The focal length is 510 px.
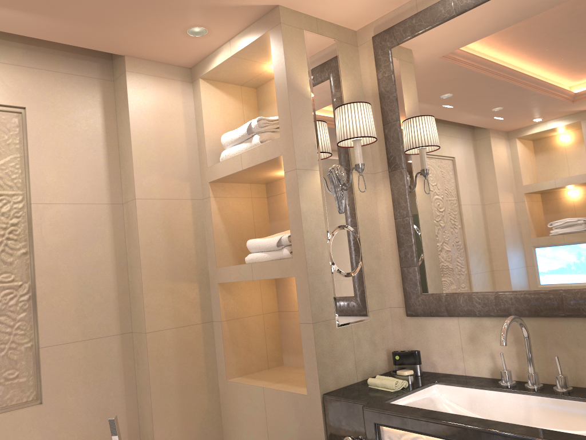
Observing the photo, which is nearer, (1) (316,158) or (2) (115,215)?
(1) (316,158)

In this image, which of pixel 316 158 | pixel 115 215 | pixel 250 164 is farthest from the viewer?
pixel 115 215

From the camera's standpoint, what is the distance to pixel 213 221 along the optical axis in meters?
2.63

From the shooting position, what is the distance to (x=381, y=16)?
2391 mm

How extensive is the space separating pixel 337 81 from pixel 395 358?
4.19 feet

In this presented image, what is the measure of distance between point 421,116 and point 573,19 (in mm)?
663

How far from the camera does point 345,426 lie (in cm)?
194

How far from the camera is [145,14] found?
7.06ft

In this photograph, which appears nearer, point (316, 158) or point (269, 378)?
point (316, 158)

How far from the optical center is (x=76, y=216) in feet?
7.87

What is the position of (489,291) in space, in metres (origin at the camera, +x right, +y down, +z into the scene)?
(0.77, 0.28, 1.99)

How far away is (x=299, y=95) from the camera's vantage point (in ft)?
7.20

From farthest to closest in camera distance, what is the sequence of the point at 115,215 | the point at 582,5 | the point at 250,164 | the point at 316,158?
1. the point at 115,215
2. the point at 250,164
3. the point at 316,158
4. the point at 582,5

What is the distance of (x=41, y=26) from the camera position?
2.16 meters

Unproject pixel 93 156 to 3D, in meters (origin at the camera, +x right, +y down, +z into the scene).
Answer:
(-0.98, -0.31, 2.49)

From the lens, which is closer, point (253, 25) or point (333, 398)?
point (333, 398)

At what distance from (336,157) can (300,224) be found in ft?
1.26

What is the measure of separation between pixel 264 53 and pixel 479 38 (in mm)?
997

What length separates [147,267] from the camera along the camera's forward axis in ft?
7.99

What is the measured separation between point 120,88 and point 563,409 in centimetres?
236

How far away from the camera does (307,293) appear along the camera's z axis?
2.08m

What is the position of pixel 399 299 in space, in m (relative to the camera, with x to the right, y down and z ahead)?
(0.49, 0.37, 2.34)

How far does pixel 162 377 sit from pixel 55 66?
5.17 ft
